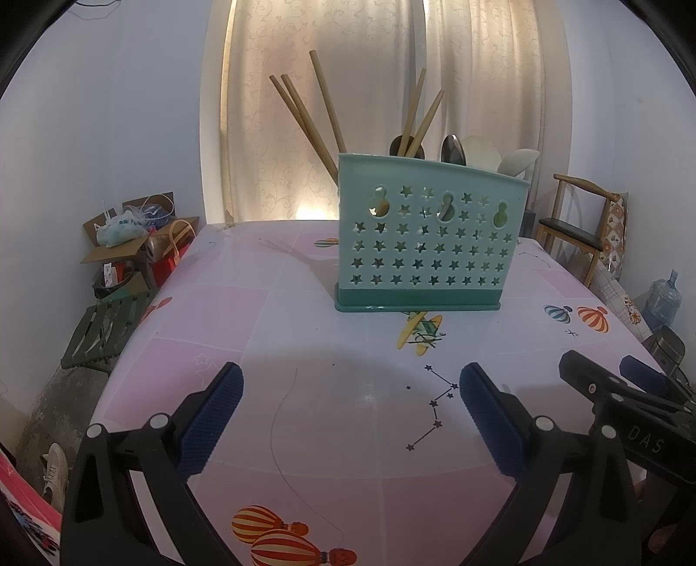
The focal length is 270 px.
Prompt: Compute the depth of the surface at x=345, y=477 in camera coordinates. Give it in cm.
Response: 12.2 cm

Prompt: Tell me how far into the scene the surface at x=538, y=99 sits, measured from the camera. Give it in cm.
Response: 108.3 cm

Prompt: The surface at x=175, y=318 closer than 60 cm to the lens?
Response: yes

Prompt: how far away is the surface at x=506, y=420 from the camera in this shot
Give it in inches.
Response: 2.6 in

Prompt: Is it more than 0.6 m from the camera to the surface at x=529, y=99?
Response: yes

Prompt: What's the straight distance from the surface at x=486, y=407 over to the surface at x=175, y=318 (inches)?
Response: 10.6 in

